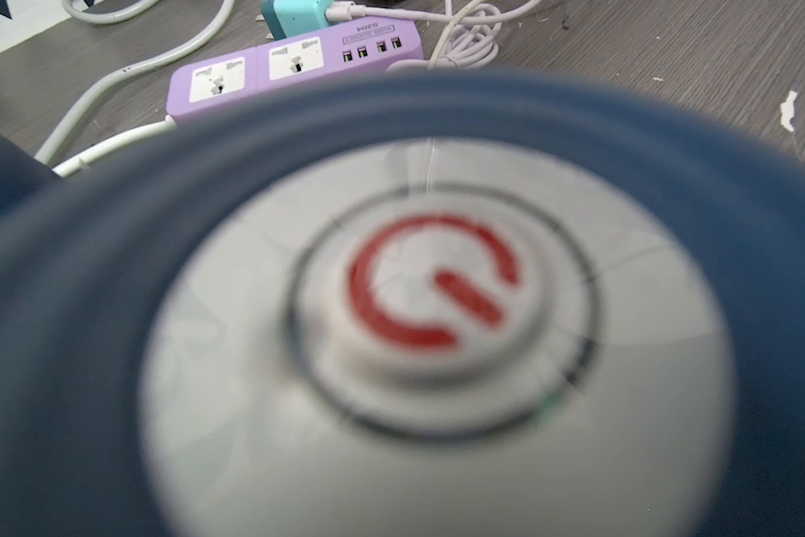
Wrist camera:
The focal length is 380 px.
I need to move sideways to line up with the purple power strip at (x=361, y=45), and the move is 4.8 centimeters to the left.
Along the gripper's pointing direction, the purple power strip at (x=361, y=45) lies ahead of the fingertips by 20.5 centimeters.
The TCP, moving up or down in the tool frame to center on the purple power strip at (x=361, y=45), needs to go 10.7 centimeters up.
